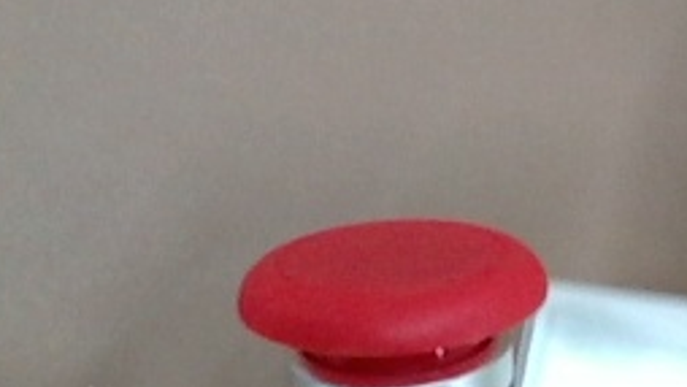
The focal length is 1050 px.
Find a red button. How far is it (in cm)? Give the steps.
Position in the image: (388, 301)
Edges: (239, 301), (542, 301)
Size in pixels = 542 - 239 = 303 px
True size ≈ 3.9 cm
Depth = focal length × true size / size in pixels = 1050 × 3.9 / 303 = 13.5 cm
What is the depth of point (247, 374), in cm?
37.9
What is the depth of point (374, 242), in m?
0.149
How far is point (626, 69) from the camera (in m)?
0.360
